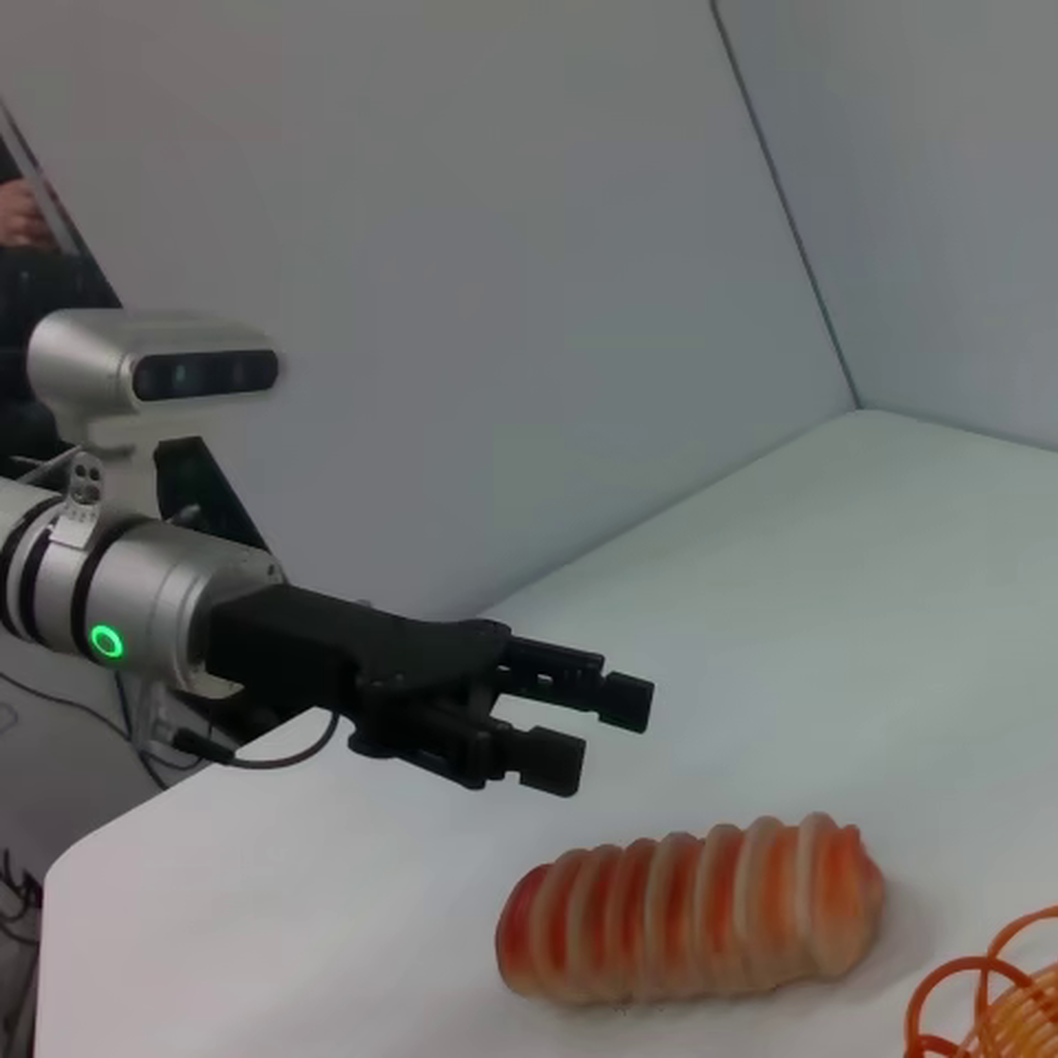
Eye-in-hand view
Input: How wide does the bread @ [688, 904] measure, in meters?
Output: 0.062 m
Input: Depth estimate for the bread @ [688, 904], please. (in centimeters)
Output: 49.1 cm
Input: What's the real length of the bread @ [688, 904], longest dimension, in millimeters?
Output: 154 mm
